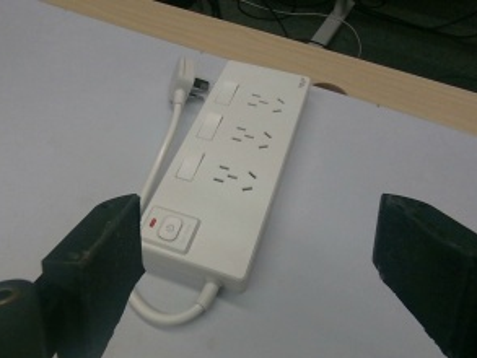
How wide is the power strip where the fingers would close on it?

Roughly 3.4 in.

